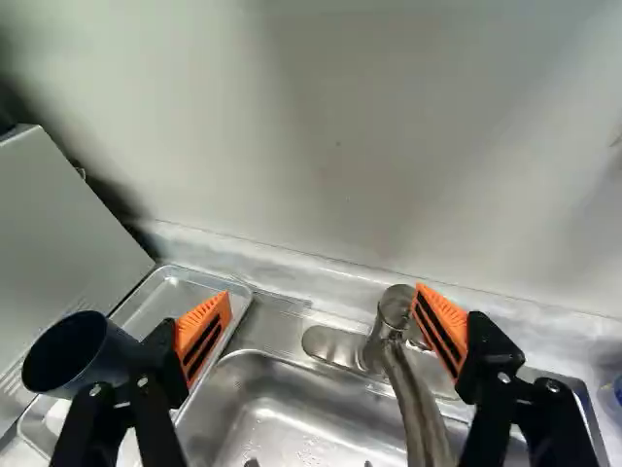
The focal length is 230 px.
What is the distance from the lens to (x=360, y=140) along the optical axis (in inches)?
9.80

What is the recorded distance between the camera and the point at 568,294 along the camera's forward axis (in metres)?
0.31

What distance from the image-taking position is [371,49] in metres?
0.19

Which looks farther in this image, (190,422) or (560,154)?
(190,422)

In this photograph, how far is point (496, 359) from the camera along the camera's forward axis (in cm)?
10.7

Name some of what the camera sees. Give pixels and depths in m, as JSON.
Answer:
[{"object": "cup", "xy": [111, 362], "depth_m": 0.252}, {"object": "tray", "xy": [165, 300], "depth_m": 0.476}, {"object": "sink", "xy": [283, 408], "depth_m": 0.490}, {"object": "faucet", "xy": [420, 408], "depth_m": 0.179}, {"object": "wall", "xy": [340, 146], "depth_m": 0.260}]

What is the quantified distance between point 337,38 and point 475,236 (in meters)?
0.26

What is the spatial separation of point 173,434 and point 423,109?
0.28 meters

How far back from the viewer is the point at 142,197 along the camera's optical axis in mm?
450

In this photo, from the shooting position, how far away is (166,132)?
31.9 centimetres

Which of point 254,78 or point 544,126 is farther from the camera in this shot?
point 254,78

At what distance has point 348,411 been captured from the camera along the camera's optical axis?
43.2cm

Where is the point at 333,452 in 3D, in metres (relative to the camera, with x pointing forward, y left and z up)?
(0.444, -0.029, -0.405)

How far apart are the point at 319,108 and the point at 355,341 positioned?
13.58 inches

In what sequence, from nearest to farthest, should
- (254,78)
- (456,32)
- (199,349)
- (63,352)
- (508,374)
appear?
(508,374), (199,349), (456,32), (254,78), (63,352)

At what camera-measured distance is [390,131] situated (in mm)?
234

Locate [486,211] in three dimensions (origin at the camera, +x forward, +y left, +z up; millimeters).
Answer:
(263, -191, 36)

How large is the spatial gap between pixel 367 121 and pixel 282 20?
11.2cm
